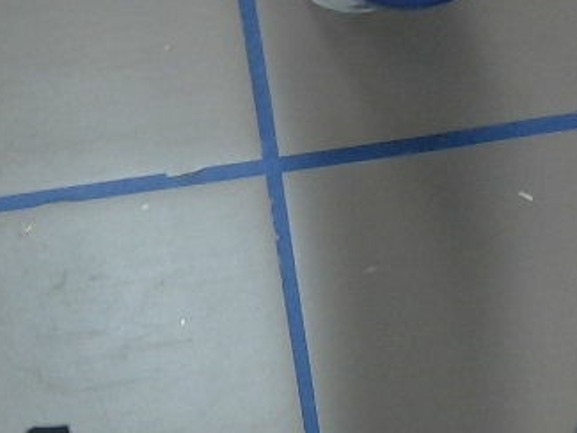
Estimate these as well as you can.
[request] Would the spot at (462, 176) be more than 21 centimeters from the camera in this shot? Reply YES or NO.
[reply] YES
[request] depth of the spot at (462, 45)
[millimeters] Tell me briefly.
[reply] The spot at (462, 45) is at a depth of 482 millimeters.
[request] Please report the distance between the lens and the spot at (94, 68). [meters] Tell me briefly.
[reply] The distance from the camera to the spot at (94, 68) is 0.480 meters.
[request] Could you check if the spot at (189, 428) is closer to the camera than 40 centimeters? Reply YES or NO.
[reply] NO
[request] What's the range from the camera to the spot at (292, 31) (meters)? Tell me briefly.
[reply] Measured from the camera, the spot at (292, 31) is 0.478 meters away.
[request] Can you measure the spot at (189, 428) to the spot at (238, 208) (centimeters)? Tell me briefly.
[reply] Measured in 3D, the distance from the spot at (189, 428) to the spot at (238, 208) is 15.2 centimeters.
